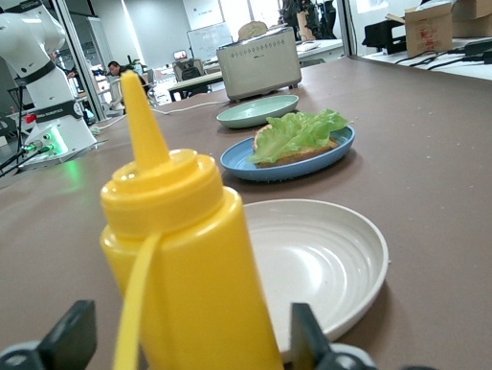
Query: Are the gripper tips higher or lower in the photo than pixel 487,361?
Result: higher
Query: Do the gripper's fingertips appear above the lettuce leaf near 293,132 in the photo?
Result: no
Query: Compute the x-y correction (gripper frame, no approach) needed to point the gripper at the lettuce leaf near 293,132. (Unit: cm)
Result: right: 12.0, then up: 8.1
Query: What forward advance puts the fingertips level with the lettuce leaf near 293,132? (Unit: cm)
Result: 38.7
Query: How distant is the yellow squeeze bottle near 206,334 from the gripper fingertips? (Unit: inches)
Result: 2.3
